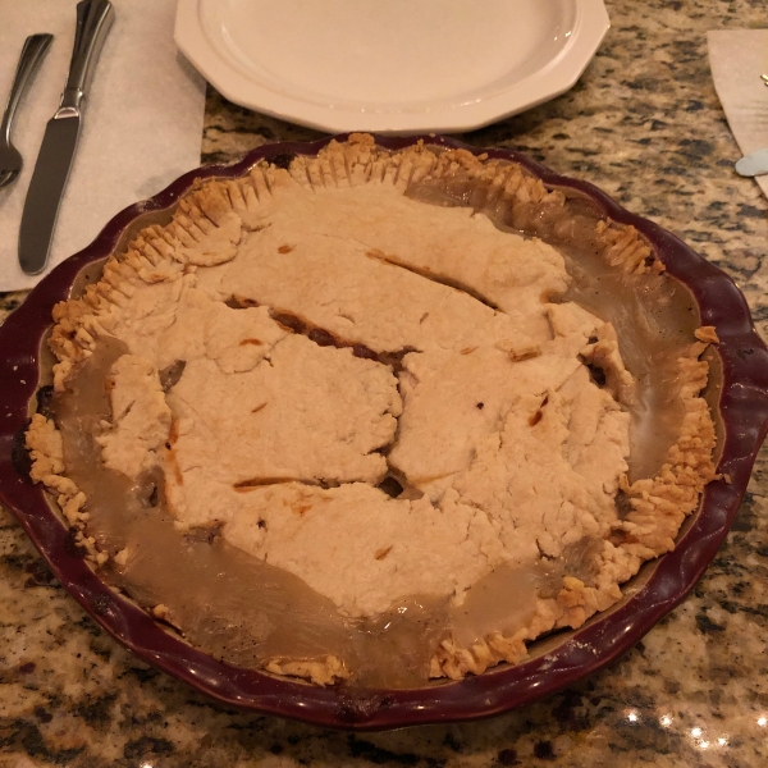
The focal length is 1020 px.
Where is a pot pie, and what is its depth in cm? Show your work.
Position in the image: (375, 412)
Endpoints: (27, 433), (698, 397)
Span in pixels = √((698 − 27)² + (433 − 397)²) = 672 px
Actual span ≈ 24.5 cm
Depth = focal length × actual span / span in pixels = 1020 × 24.5 / 672 = 37.2 cm
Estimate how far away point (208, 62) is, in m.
0.508
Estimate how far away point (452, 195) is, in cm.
43.5
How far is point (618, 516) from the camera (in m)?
0.355
